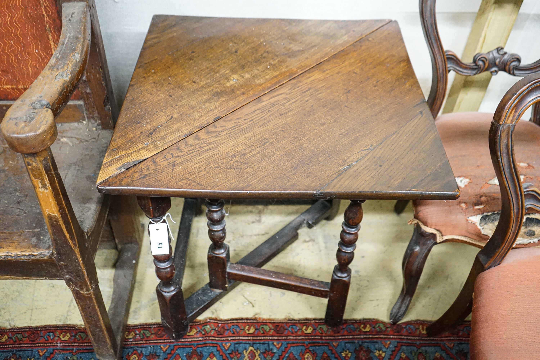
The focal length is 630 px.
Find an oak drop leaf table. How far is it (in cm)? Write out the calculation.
Pixel: (270, 139)
Edges: (100, 177), (426, 107)
Span in pixels = √((426 - 100)² + (177 - 107)²) = 333 px
Actual span ≈ 78.4 cm
Distance from the camera = focal length · actual span / span in pixels = 630 · 78.4 / 333 = 148.3 cm
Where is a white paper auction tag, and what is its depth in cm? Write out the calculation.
Pixel: (159, 238)
Edges: (157, 223), (160, 254)
Span in pixels = √((160 - 157)² + (254 - 223)²) = 31 px
Actual span ≈ 7.3 cm
Distance from the camera = focal length · actual span / span in pixels = 630 · 7.3 / 31 = 148.4 cm
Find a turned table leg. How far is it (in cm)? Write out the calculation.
Pixel: (166, 273)
Edges: (152, 197), (178, 338)
Span in pixels = √((178 - 152)² + (338 - 197)²) = 143 px
Actual span ≈ 36.9 cm
Distance from the camera = focal length · actual span / span in pixels = 630 · 36.9 / 143 = 162.6 cm
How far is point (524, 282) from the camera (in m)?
1.38
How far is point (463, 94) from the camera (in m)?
2.12
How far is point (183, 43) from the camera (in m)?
1.66
